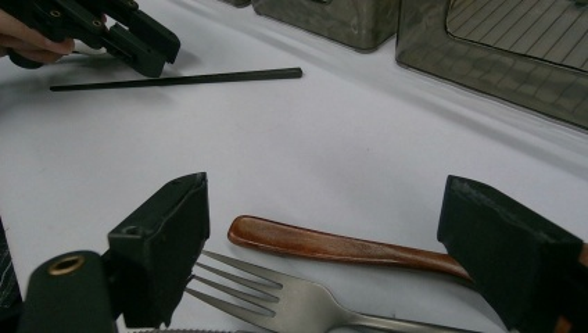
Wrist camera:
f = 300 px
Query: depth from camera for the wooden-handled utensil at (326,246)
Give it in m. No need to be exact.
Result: Approximately 0.14 m
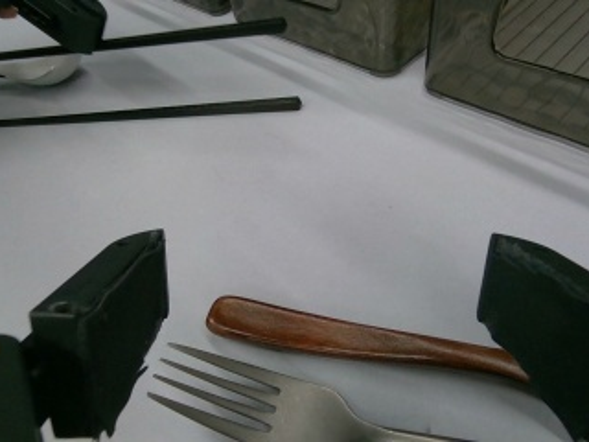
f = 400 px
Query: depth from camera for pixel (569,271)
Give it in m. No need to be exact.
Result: Approximately 0.07 m
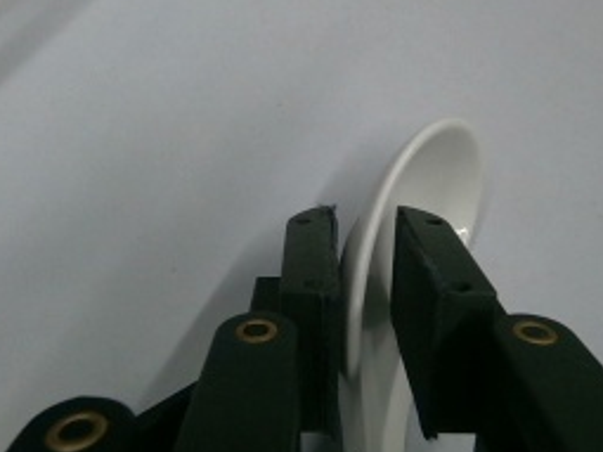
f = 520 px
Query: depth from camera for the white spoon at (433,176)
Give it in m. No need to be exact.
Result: Approximately 0.11 m
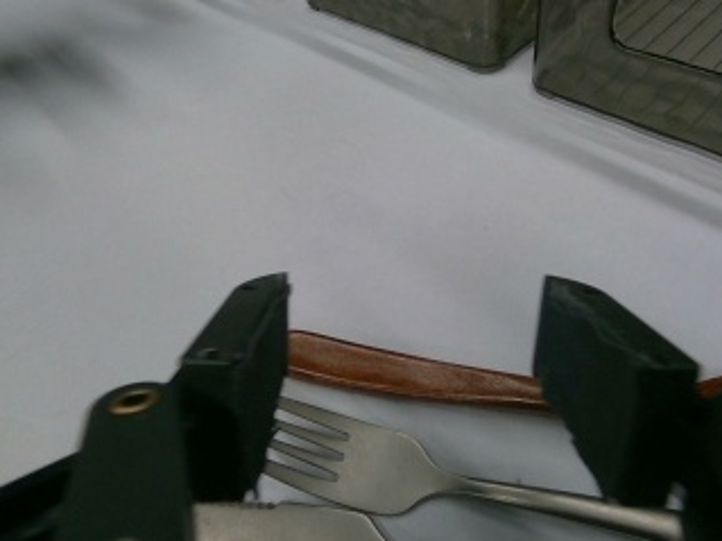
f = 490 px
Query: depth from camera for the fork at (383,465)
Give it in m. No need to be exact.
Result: Approximately 0.14 m
